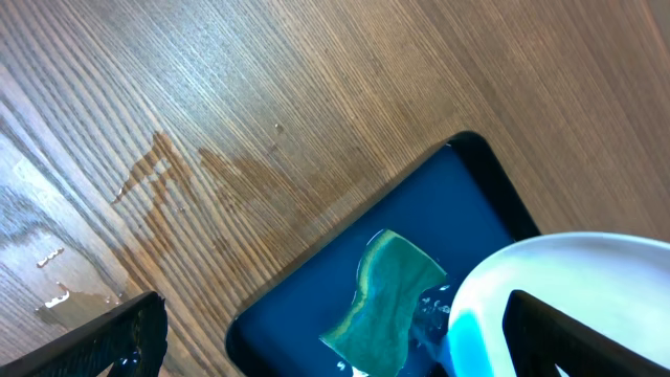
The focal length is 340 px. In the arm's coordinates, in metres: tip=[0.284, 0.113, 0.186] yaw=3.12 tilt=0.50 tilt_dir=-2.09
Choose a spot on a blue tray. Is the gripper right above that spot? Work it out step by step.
Blue tray: at (452, 208)
Going straight down, the gripper lands at: (274, 222)
Offset right in the image ≈ 0.168 m
Offset up in the image ≈ 0.012 m
Image right, in the arm's axes = (cos(yaw), sin(yaw)) = (cos(3.12), sin(3.12)) = (-1.000, 0.022)
Image up, in the arm's axes = (-sin(yaw), cos(yaw)) = (-0.022, -1.000)
Move = offset right · image right + offset up · image up = 0.168 · (-1.000, 0.022) + 0.012 · (-0.022, -1.000) = (-0.168, -0.008) m
New position = tip + move = (0.284, 0.113) + (-0.168, -0.008) = (0.116, 0.105) m
Length of the move = √((-0.168)² + (-0.008)²) = 0.168 m
Lined up (within 0.02 m)? 0.168 ≥ 0.02, so no
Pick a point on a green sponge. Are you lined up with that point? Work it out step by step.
Green sponge: at (399, 271)
Going straight down, the gripper lands at: (274, 222)
Offset right in the image ≈ 0.102 m
Offset up in the image ≈ -0.039 m
Image right, in the arm's axes = (cos(yaw), sin(yaw)) = (cos(3.12), sin(3.12)) = (-1.000, 0.022)
Image up, in the arm's axes = (-sin(yaw), cos(yaw)) = (-0.022, -1.000)
Move = offset right · image right + offset up · image up = 0.102 · (-1.000, 0.022) + (-0.039) · (-0.022, -1.000) = (-0.101, 0.041) m
New position = tip + move = (0.284, 0.113) + (-0.101, 0.041) = (0.183, 0.154) m
Length of the move = √((-0.101)² + 0.041²) = 0.109 m
Lined up (within 0.02 m)? 0.109 ≥ 0.02, so no
